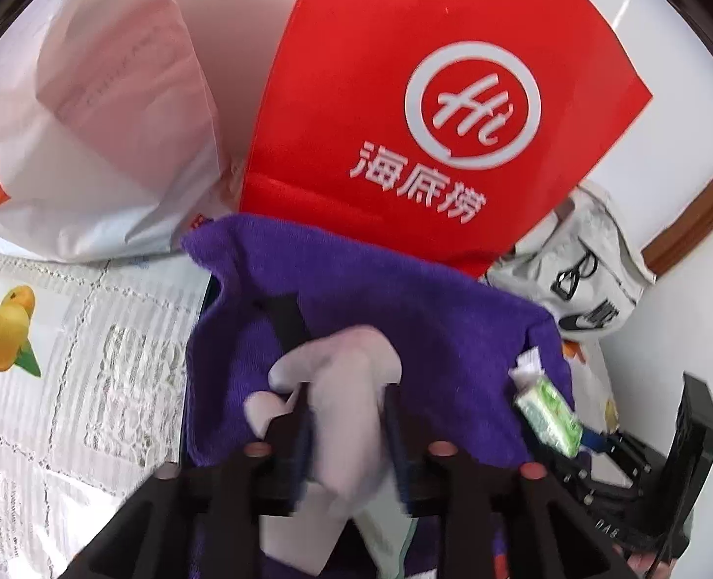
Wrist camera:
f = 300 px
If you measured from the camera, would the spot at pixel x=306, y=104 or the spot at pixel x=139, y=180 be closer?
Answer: The spot at pixel x=139, y=180.
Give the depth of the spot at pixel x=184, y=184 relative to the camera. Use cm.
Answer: 15.9 centimeters.
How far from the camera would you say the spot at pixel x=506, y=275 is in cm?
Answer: 30.8 centimeters.
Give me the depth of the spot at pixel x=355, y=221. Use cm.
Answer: 21.6 centimeters.
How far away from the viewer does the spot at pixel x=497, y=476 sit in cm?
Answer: 6.6 centimeters.
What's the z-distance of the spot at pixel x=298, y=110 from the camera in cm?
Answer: 14.9 centimeters.
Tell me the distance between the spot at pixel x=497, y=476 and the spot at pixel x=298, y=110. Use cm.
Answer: 19.0 centimeters.
